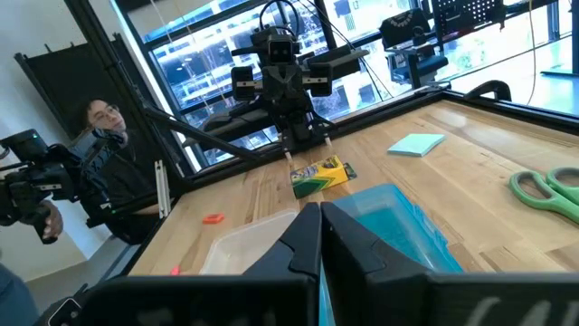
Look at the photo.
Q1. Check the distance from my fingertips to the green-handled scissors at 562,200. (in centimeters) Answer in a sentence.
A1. From the end effector fingertips to the green-handled scissors at 562,200 it is 33.6 cm.

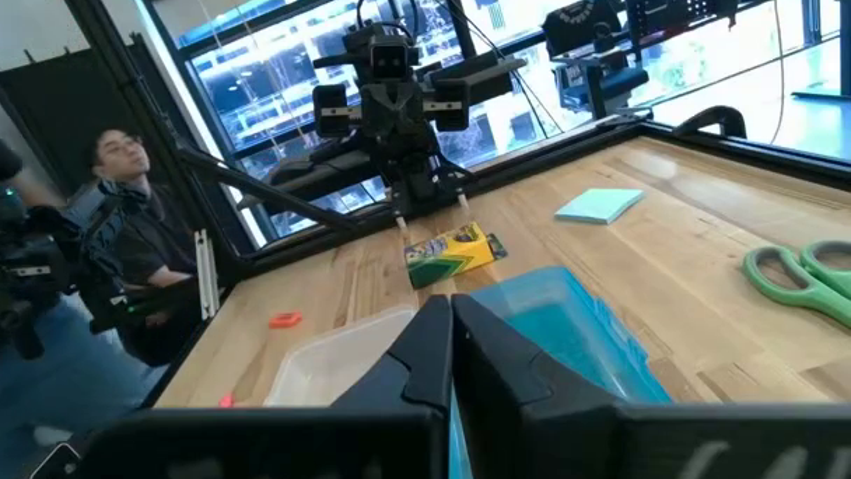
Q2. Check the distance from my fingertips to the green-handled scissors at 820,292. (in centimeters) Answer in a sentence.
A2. From the end effector fingertips to the green-handled scissors at 820,292 it is 33.5 cm.

